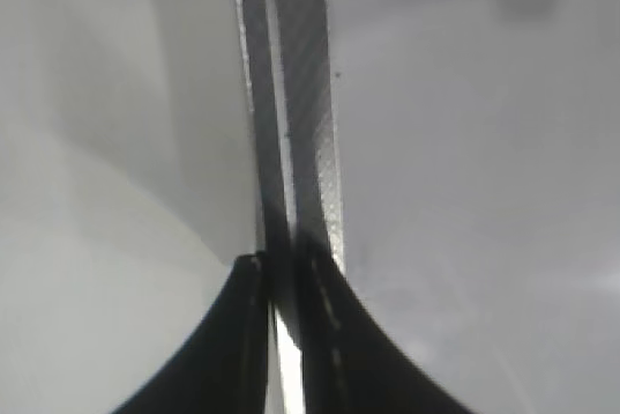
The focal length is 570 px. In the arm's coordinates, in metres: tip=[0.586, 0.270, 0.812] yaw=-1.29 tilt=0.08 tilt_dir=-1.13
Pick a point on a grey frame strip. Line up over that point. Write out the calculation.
Grey frame strip: pixel (298, 120)
Spot straight below the gripper: (279, 260)
Error right in the image ≈ 0.003 m
Error up in the image ≈ 0.037 m
Image right, in the arm's axes = (cos(yaw), sin(yaw)) = (cos(-1.29), sin(-1.29)) = (0.277, -0.961)
Image up, in the arm's axes = (-sin(yaw), cos(yaw)) = (0.961, 0.277)
Move = error right · image right + error up · image up = 0.003 · (0.277, -0.961) + 0.037 · (0.961, 0.277) = (0.036, 0.007) m
Target = tip + move = (0.586, 0.270) + (0.036, 0.007) = (0.622, 0.277) m
Distance to move = √(0.036² + 0.007²) = 0.037 m
Lined up before moving (within 0.02 m)? 0.037 ≥ 0.02, so no
